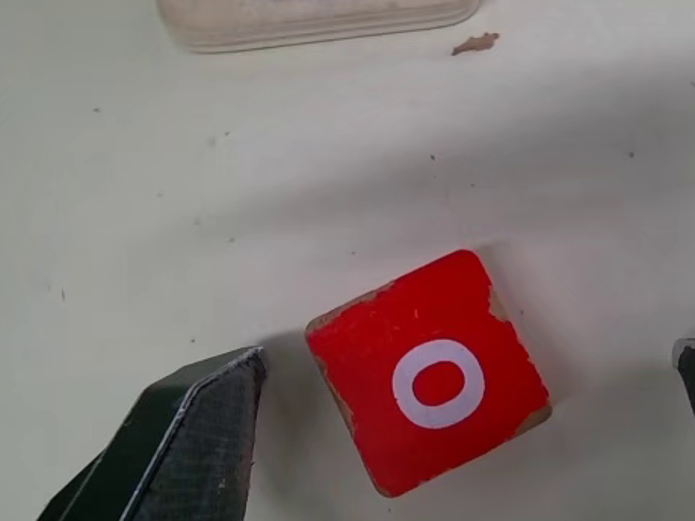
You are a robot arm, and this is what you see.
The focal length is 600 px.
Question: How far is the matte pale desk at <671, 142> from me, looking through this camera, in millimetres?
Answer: That's 116 millimetres.

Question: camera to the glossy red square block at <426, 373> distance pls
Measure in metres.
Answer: The depth is 0.097 metres.

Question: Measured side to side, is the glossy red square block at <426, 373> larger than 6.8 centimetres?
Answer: no

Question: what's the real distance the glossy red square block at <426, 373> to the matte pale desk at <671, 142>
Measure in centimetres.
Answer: It comes to 6.7 centimetres.

